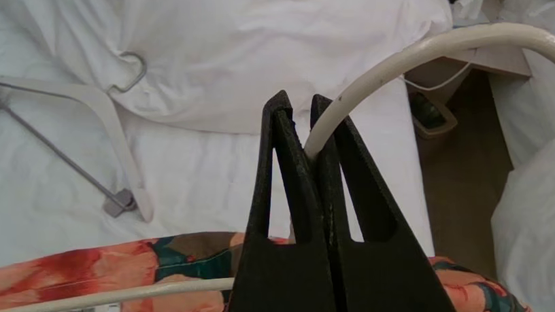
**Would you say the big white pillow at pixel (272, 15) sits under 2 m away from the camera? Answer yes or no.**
yes

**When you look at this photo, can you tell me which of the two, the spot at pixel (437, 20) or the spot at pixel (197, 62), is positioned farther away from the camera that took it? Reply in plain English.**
When the spot at pixel (437, 20) and the spot at pixel (197, 62) are compared by camera distance, the farther is the spot at pixel (437, 20).

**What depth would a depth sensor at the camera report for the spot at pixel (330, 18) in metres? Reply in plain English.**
Along the camera's viewing axis, the spot at pixel (330, 18) is 0.820 m out.

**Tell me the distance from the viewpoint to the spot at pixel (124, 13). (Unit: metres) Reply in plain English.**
The z-distance from the camera to the spot at pixel (124, 13) is 0.790 m.

